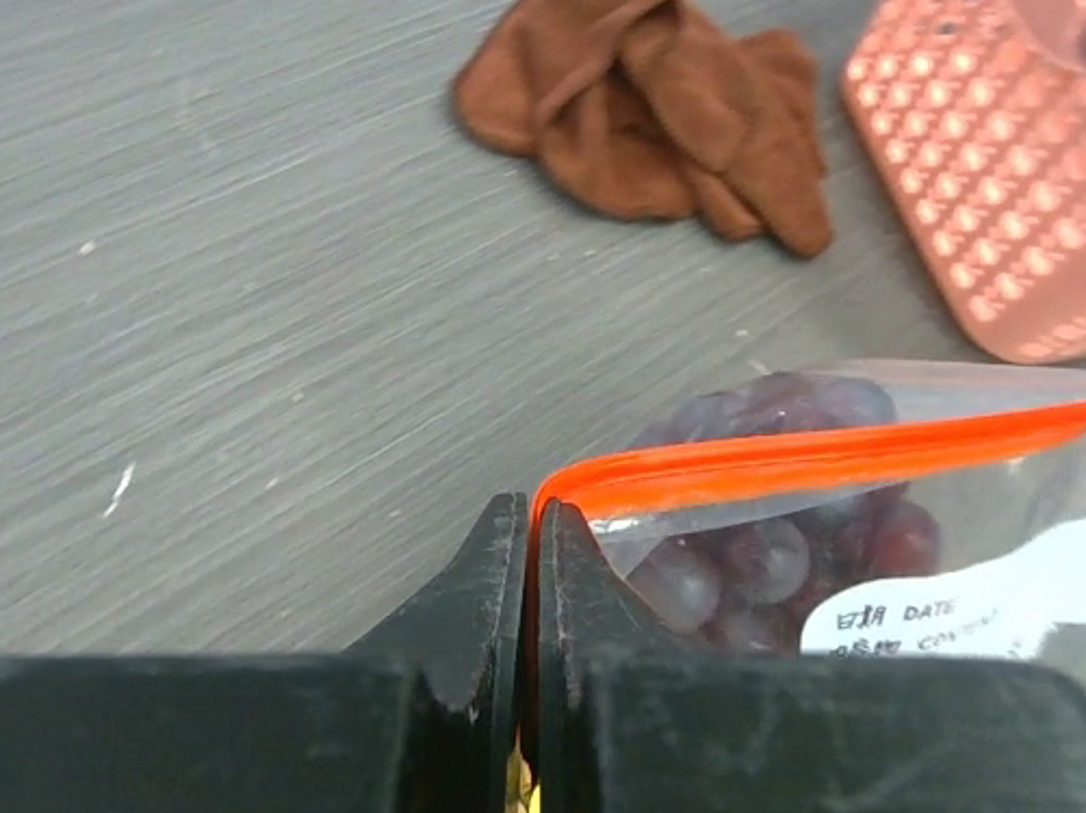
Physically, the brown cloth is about 0.222 metres in length.
